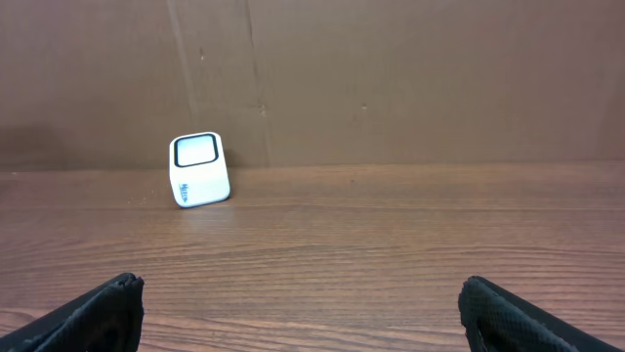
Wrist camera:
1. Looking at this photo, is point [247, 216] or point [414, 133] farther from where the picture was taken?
point [414, 133]
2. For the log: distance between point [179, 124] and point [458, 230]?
roughly 55.1 cm
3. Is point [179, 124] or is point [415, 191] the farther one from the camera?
point [179, 124]
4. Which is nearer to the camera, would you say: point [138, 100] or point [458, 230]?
point [458, 230]
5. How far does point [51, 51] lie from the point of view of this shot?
roughly 62.2 cm
